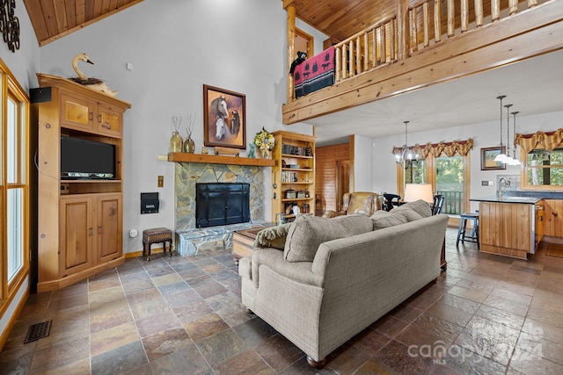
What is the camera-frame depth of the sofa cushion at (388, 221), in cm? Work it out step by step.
Edges: (372, 226), (405, 218)
Actual span across the line of sight ≈ 30.8 cm
Apparent span = √((405 − 372)² + (226 − 218)²) = 34 px
Focal length ≈ 250 px
Distance = focal length × actual span ÷ apparent span = 250 × 30.8 ÷ 34 = 226.5 cm
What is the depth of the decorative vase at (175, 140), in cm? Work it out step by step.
Edges: (176, 131), (176, 152)
Actual span across the line of sight ≈ 35.1 cm
Apparent span = 152 − 131 = 21 px
Distance = focal length × actual span ÷ apparent span = 250 × 35.1 ÷ 21 = 417.9 cm
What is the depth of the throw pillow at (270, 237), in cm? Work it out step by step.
Edges: (254, 247), (292, 223)
Actual span across the line of sight ≈ 37.1 cm
Apparent span = √((292 − 254)² + (247 − 223)²) = 45 px
Distance = focal length × actual span ÷ apparent span = 250 × 37.1 ÷ 45 = 206.1 cm
